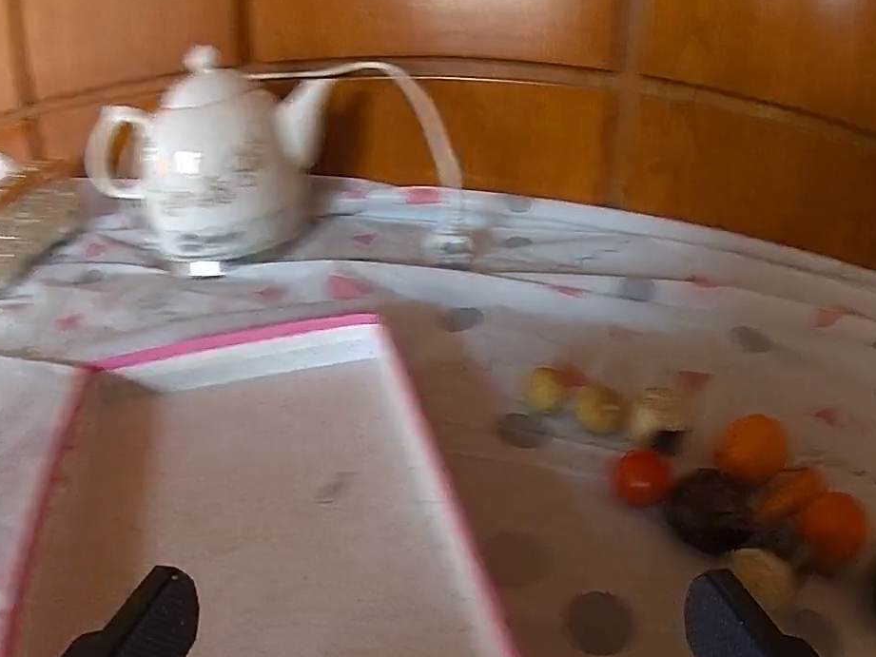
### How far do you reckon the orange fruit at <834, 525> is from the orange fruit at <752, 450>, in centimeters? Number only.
6.0

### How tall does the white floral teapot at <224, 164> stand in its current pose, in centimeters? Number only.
15.3

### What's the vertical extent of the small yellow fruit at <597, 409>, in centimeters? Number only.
1.7

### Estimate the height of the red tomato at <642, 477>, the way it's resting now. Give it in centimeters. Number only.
1.8

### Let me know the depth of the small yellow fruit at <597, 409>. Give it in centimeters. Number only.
30.1

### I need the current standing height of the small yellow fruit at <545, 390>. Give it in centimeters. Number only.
1.9

